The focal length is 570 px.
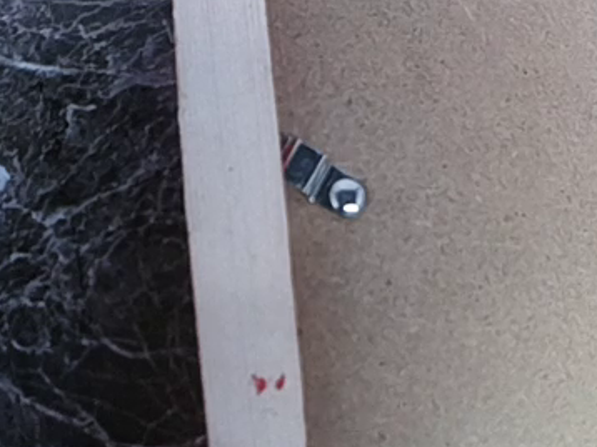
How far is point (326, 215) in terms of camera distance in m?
0.105

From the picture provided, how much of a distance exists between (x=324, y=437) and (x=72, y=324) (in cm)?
5.2

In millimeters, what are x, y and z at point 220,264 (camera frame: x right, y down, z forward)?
(-13, 7, 99)

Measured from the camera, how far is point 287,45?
4.23 inches

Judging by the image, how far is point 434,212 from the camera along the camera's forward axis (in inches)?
4.24

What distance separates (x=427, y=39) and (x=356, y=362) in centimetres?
6.5

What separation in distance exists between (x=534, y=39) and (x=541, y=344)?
6.5cm

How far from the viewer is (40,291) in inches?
3.90

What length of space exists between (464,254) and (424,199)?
0.52 inches

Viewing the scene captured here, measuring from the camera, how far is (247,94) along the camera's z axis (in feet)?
0.338

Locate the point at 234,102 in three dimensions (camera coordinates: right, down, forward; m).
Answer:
(-0.012, -0.022, 0.102)

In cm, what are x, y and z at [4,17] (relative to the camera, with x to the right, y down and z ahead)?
(-6.0, -4.3, 10.2)

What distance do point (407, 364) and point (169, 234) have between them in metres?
0.051

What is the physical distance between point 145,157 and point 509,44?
3.10 inches

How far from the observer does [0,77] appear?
10.1 cm

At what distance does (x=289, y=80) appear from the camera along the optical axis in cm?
10.7

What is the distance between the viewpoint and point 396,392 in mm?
104

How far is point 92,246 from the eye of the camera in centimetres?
10.2
